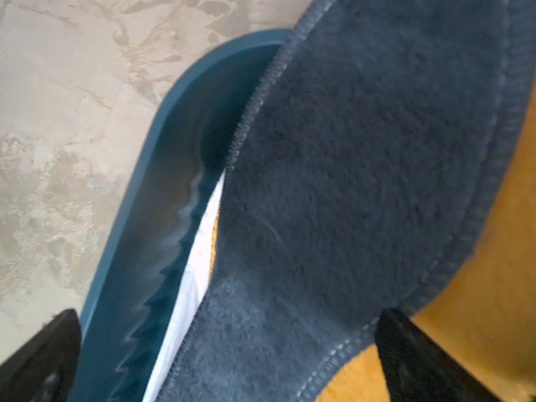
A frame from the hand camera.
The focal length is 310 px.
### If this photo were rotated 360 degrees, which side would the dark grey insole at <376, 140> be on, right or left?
right

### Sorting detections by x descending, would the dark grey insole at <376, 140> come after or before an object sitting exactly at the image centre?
before

